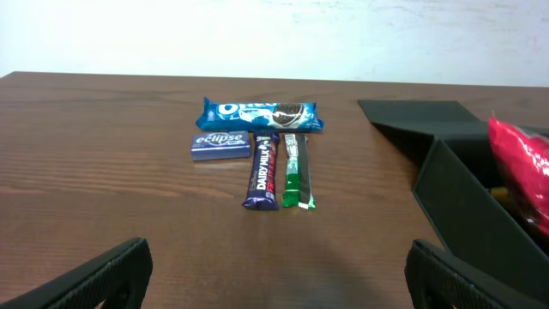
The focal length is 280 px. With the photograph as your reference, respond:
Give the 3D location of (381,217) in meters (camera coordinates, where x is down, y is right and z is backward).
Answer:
(0.070, 0.118, -0.314)

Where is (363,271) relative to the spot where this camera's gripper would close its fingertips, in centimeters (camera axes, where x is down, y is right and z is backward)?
(7.6, 8.3, -16.7)

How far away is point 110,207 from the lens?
315 mm

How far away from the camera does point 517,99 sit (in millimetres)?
574

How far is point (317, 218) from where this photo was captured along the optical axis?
12.23 inches

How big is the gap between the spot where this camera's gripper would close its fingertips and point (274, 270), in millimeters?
181

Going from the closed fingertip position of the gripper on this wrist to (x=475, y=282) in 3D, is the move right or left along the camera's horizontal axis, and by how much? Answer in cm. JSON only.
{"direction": "right", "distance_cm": 4.7}

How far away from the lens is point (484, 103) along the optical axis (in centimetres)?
55.1

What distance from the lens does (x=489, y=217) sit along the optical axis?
22.1 cm

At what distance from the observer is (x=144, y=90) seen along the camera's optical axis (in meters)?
0.553

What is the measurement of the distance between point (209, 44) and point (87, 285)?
1.975 feet

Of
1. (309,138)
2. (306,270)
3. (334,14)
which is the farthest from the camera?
(334,14)

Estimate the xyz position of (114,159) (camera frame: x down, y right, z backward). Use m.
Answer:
(0.005, -0.223, -0.381)

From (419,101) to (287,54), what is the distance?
0.287 meters

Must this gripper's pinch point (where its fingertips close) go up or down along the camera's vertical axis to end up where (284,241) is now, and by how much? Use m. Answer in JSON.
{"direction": "down", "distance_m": 0.055}

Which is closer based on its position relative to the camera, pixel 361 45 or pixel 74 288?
pixel 74 288

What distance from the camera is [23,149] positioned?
39.2cm

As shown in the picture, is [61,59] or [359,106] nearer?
[359,106]

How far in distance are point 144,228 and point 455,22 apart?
2.208 ft

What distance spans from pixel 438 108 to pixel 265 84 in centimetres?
34.4

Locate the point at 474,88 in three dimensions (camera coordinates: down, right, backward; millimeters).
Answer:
(-146, 436, -607)

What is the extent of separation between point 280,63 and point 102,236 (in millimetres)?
480

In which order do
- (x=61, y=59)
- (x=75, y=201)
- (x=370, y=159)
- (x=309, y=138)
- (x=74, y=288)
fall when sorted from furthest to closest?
(x=61, y=59)
(x=309, y=138)
(x=370, y=159)
(x=75, y=201)
(x=74, y=288)

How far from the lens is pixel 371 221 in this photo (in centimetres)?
30.8

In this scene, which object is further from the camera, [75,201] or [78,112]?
[78,112]

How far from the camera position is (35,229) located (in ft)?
0.946

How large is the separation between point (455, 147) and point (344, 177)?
130 millimetres
